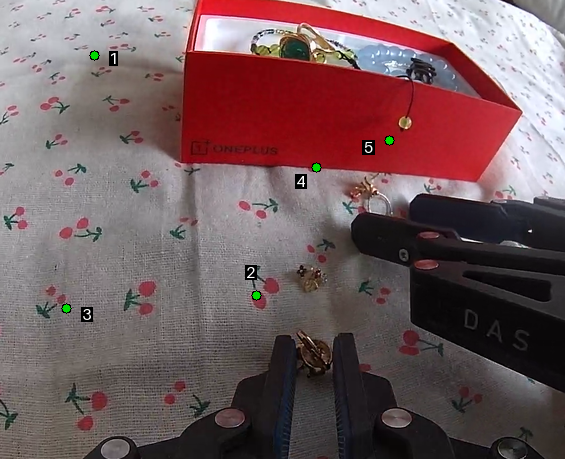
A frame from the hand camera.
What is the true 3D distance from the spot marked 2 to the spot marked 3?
7.1 centimeters
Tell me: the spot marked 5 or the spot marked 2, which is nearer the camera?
the spot marked 2
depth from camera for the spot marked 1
20.8 centimeters
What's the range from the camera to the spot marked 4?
18.8 centimeters
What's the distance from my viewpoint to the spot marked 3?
11.4 centimeters
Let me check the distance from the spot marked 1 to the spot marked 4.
17.2 centimeters
